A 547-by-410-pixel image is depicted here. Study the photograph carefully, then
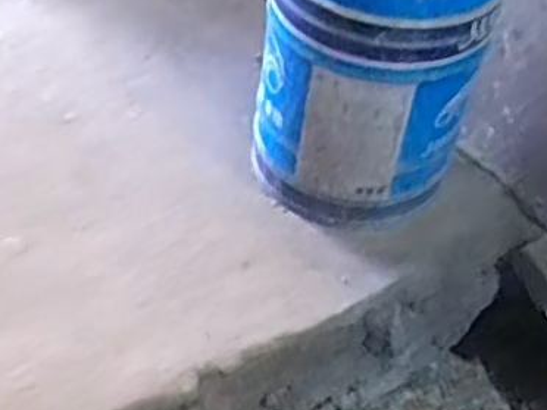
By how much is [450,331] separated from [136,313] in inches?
18.39

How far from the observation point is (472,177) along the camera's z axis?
1345 mm

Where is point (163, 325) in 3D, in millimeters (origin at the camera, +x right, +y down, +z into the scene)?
(-132, 146, 1099)

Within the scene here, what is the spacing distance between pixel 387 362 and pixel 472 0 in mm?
474

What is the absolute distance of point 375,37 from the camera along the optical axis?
106.0cm

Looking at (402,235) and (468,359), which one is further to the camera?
(468,359)

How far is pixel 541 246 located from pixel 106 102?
664 mm

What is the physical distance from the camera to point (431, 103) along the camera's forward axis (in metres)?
1.127

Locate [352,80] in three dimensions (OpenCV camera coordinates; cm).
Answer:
(9.2, -14.5, 111.0)

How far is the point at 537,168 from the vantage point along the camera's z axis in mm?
1334

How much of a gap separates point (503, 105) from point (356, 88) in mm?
311

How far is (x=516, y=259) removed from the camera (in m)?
1.282

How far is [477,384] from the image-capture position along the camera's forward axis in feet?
4.495

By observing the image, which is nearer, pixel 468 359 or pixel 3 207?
pixel 3 207

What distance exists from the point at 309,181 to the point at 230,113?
228 millimetres

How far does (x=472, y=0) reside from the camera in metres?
1.059

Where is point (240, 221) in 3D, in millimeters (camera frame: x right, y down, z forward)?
(-45, 23, 1238)

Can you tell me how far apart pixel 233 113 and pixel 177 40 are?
9.08 inches

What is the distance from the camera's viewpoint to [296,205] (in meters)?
1.255

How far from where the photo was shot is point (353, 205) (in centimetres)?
122.5
